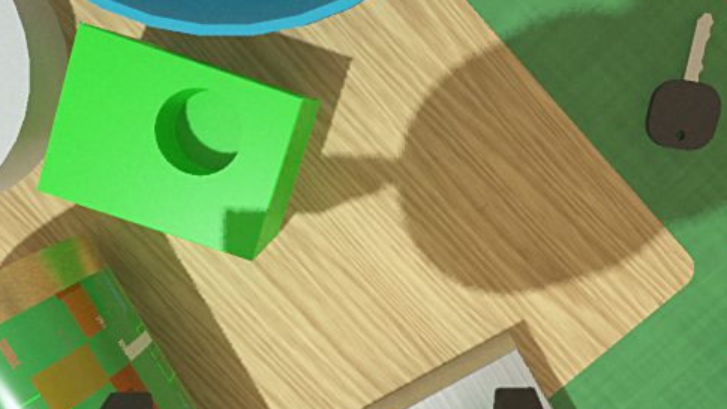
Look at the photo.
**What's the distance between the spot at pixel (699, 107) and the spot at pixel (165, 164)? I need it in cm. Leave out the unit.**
20.0

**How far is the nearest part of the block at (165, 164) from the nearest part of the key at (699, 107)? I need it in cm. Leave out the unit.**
13.0

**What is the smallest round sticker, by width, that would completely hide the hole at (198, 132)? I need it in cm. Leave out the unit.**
2.9

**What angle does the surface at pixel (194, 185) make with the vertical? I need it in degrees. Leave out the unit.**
90

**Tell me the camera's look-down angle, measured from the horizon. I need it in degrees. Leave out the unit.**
80

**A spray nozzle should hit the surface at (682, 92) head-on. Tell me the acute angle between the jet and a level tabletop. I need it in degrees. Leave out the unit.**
90

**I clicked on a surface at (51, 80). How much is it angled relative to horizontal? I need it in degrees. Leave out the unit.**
90

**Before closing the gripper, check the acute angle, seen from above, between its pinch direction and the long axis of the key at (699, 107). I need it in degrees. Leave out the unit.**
81

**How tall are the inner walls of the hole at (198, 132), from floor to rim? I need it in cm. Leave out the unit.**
1.7

